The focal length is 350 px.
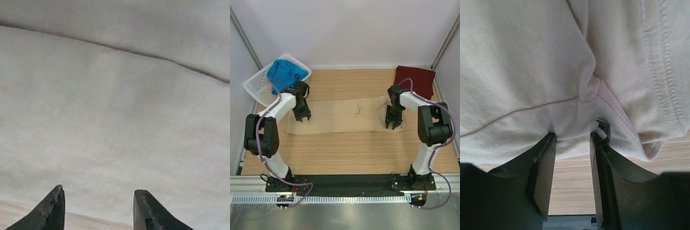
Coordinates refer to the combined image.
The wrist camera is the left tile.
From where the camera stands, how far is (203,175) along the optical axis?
0.689 feet

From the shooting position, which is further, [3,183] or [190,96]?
[3,183]

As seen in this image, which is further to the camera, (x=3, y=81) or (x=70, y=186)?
(x=70, y=186)

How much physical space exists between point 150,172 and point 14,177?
0.267 ft

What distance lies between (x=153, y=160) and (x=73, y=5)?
0.313 feet

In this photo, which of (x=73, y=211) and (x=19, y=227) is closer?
(x=19, y=227)

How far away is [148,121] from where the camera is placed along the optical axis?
0.626 feet

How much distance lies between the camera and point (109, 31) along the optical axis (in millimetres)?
167

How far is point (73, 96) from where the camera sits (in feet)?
0.60

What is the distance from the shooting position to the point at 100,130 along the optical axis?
19.3cm

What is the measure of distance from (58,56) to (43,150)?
57mm

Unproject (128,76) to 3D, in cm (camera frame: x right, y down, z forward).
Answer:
(0.7, -1.9, 17.8)

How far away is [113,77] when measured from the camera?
7.00 inches

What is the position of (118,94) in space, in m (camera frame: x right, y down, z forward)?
(0.002, -0.010, 0.183)

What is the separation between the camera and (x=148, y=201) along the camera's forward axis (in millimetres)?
129

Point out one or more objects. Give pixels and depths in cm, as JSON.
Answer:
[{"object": "tan cloth", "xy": [117, 115], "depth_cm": 18.9}]

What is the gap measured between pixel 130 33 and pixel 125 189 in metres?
0.10

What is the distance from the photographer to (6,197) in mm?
214
